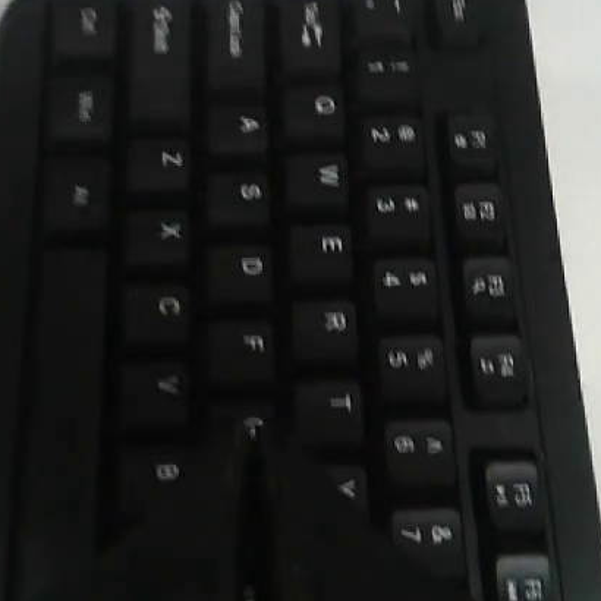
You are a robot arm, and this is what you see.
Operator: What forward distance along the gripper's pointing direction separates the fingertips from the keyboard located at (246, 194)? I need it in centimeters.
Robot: about 6.8 cm
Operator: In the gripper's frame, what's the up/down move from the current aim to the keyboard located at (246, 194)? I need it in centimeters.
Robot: up by 3.9 cm
